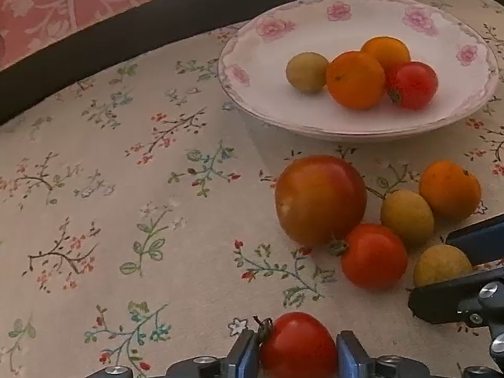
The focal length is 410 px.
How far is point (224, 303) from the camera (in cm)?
18.8
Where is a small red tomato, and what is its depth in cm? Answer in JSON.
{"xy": [299, 348], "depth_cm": 14.4}
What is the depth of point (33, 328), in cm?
18.4
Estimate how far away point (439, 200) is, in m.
0.186
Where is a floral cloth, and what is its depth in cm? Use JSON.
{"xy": [84, 235], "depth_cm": 21.6}
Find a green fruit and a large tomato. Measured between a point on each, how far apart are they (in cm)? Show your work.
Green fruit: pixel (408, 218), depth ≈ 18.3 cm
Large tomato: pixel (321, 200), depth ≈ 17.5 cm
Difference in the image plane ≈ 4.1 cm
Depth difference = 18.3 − 17.5 = 0.8 cm
Distance = √(difference in the image plane² + depth difference²) = √(4.1² + 0.8²) = 4.2 cm
